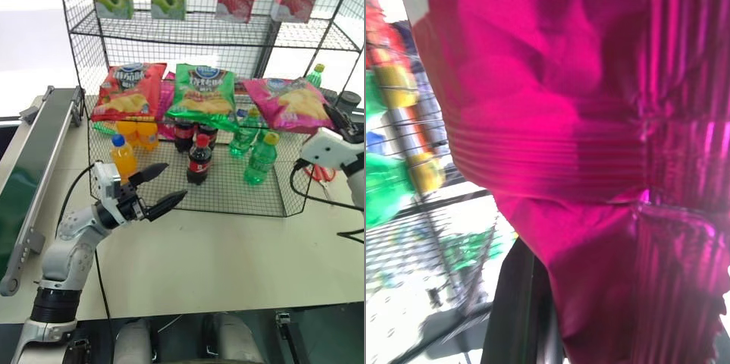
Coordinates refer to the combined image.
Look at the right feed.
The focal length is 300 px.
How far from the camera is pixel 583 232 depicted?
2.53 inches

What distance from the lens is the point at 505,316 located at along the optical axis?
0.207 feet

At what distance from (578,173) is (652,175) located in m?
0.015

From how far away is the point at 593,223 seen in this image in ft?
0.211

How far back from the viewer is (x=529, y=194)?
6.7cm

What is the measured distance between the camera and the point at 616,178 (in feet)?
0.205

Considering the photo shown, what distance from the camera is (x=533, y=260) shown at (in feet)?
0.227

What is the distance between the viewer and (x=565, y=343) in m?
0.069

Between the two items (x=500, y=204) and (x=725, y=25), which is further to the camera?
(x=500, y=204)

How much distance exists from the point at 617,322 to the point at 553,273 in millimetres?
18

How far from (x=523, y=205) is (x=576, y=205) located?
0.48 inches

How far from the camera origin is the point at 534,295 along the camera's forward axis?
64 mm

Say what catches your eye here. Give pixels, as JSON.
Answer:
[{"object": "bag", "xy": [619, 151]}]

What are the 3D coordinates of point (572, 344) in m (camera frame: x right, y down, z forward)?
(0.006, 0.037, 0.068)

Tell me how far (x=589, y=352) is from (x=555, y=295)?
1.6 centimetres

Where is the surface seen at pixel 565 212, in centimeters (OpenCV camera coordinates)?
(0.4, 0.7, 6.6)
